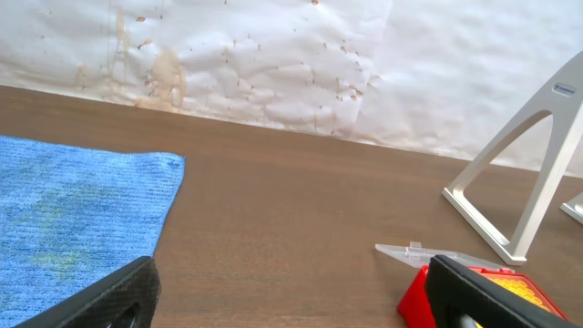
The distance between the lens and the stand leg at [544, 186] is 37.2 centimetres.
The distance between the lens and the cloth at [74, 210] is 31.3 centimetres.
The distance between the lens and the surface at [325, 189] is 46.4 centimetres.
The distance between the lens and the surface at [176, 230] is 32.6 centimetres.
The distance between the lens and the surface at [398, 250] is 38.0 centimetres.
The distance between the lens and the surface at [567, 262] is 44.2 centimetres.
